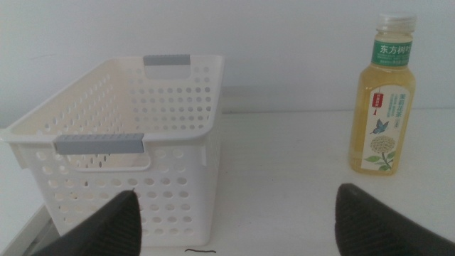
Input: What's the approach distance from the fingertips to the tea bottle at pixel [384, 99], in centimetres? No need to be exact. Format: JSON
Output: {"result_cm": 27}
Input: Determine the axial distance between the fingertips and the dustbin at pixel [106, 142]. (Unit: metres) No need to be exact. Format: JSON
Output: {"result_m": 0.13}
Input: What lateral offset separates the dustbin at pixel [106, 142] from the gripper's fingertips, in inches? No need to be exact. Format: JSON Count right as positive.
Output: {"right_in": -4}
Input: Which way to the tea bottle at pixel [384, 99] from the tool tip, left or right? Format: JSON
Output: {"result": "right"}
